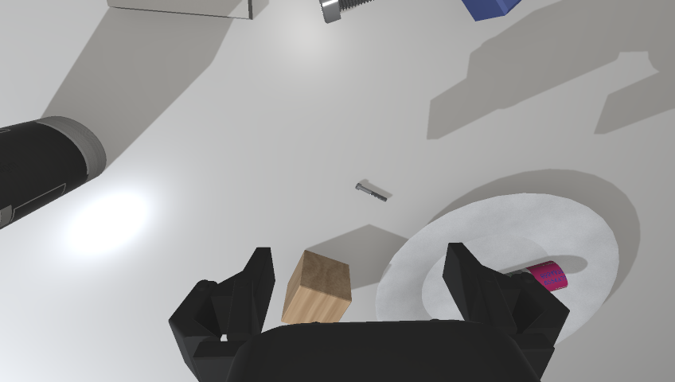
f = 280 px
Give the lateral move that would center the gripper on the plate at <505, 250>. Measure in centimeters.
12.1 centimeters to the right.
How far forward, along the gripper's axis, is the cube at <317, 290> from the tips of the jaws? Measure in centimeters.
Approximately 3.3 centimeters.
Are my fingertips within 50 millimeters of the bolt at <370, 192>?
No.
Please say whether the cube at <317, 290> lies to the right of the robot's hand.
No.
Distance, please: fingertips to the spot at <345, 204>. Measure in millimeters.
Approximately 71 millimeters.
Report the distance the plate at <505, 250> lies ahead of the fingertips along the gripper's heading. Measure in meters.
Approximately 0.068 meters.
